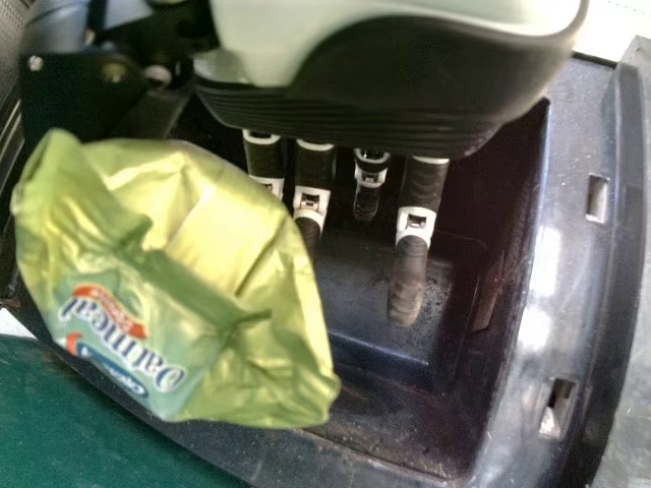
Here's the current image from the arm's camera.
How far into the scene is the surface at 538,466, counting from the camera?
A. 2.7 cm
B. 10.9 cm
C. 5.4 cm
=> B
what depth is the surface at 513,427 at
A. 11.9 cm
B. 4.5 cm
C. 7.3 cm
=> A
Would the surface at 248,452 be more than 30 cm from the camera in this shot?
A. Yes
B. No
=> B
